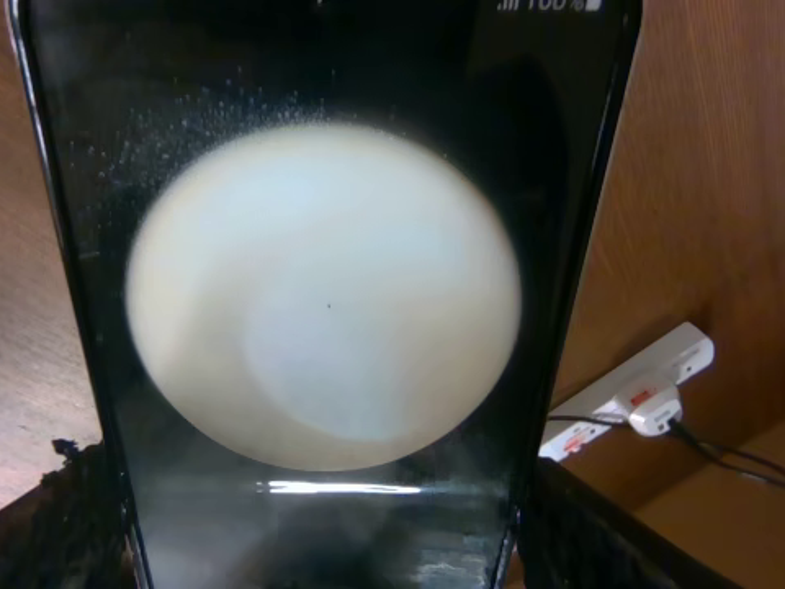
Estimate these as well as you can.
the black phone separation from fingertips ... 7.0 centimetres
